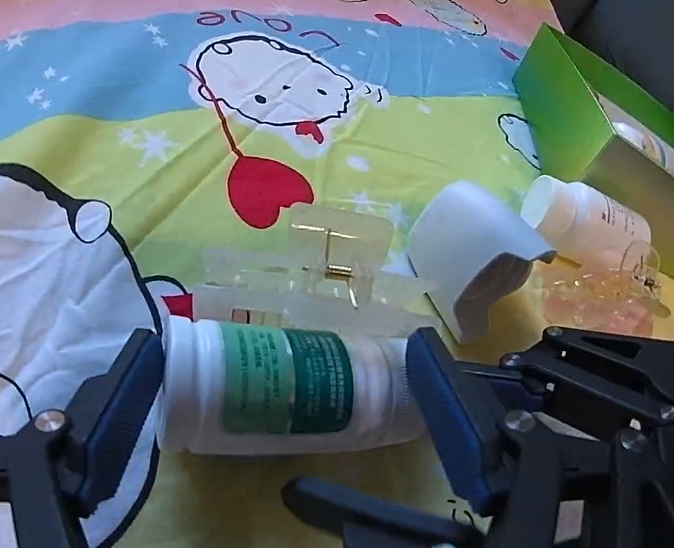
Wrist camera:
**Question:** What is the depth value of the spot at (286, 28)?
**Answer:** It's roughly 28.5 centimeters from the lens.

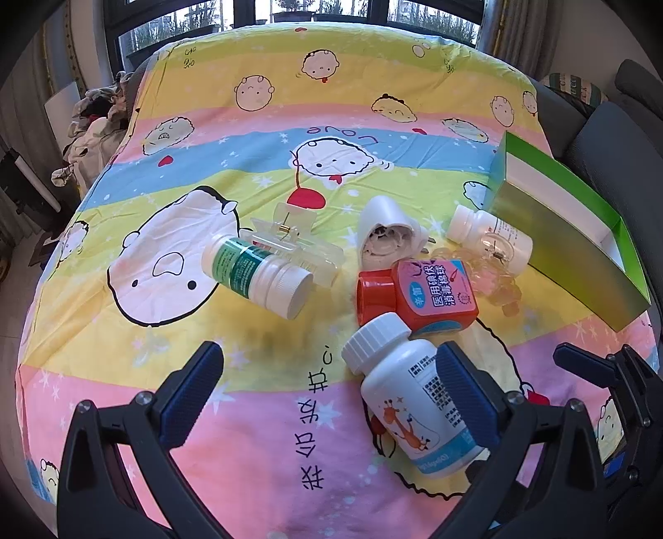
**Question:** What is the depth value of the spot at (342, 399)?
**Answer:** It's roughly 14.6 centimeters from the lens.

